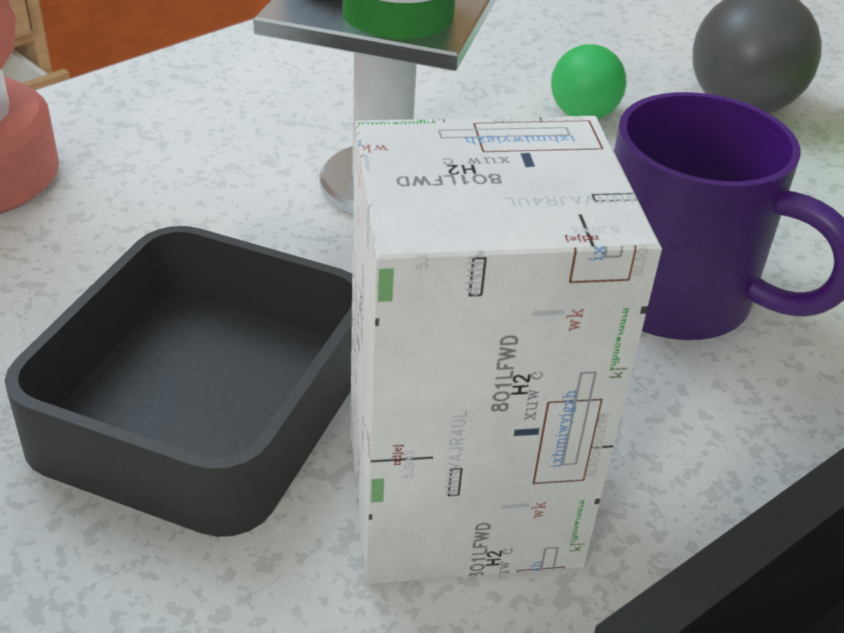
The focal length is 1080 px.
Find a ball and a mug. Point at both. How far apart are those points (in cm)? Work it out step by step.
Ball: pixel (757, 51), depth: about 54.8 cm
Mug: pixel (719, 215), depth: about 40.6 cm
Offset in the image plane: about 11.3 cm
Depth offset = 54.8 - 40.6 = 14.2 cm
Total distance = sqrt(offset in the image plane^2 + depth offset^2) = sqrt(11.3^2 + 14.2^2) = 18.1 cm
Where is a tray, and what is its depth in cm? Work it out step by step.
Pixel: (188, 379)
Opposite edges: (53, 321), (330, 422)
Size in the image = sqrt((330 - 53)^2 + (422 - 321)^2) = 295 px
True size: about 10.5 cm
Distance from the camera = focal length * true size / size in the image = 1080 * 10.5 / 295 = 38.4 cm
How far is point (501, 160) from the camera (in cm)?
29.7
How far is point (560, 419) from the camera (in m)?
0.307
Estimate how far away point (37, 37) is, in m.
1.535
